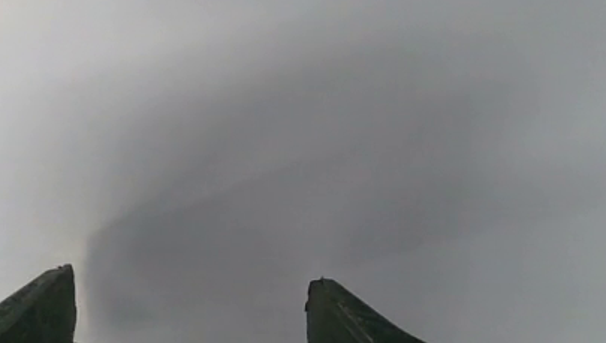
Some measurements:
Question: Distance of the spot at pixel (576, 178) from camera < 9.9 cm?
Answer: no

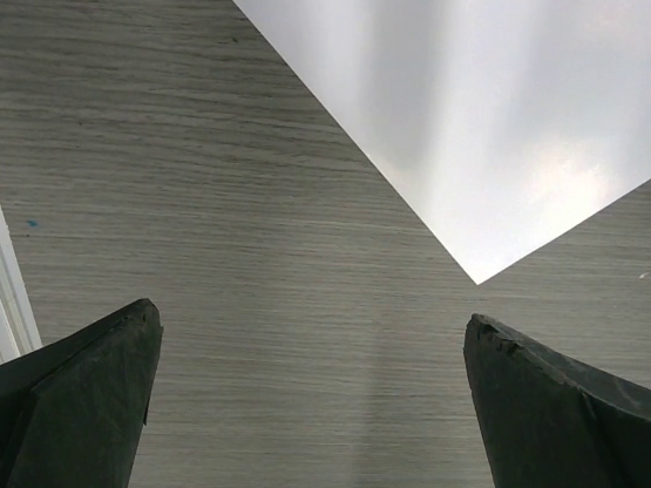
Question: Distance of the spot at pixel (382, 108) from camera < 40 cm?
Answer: yes

